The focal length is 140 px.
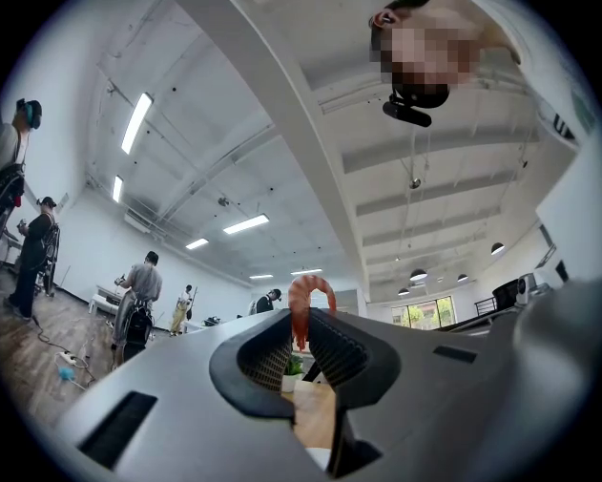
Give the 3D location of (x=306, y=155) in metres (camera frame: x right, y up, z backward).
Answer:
(0.043, 0.627, -0.955)

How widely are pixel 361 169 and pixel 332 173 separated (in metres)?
1.711

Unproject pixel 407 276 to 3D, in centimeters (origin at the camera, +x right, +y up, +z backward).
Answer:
(514.0, -171.5, -593.1)

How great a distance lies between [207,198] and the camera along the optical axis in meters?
3.185

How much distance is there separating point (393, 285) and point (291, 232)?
5528mm

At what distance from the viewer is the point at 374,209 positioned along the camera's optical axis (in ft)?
11.239

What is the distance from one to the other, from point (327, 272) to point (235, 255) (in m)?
4.140

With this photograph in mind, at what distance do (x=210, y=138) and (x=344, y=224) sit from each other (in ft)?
8.233

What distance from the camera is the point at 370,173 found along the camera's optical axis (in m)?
2.681

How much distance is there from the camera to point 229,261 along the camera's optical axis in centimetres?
580.4

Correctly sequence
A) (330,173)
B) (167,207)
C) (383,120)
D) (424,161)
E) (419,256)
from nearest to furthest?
1. (330,173)
2. (383,120)
3. (424,161)
4. (167,207)
5. (419,256)

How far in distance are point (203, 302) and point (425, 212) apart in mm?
7926

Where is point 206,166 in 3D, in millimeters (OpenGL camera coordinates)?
(-1799, 1419, -2265)

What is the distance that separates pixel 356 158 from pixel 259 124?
1797mm

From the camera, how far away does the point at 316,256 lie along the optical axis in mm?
5803

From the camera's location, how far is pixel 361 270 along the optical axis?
2.949 meters

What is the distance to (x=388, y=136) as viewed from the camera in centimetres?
194.2

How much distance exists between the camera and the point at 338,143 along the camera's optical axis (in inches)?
85.78

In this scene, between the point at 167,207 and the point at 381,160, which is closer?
the point at 381,160

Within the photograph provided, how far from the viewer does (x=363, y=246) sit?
4.727 m

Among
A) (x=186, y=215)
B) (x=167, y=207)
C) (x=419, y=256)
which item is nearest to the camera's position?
(x=167, y=207)

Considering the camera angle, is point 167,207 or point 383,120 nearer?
point 383,120
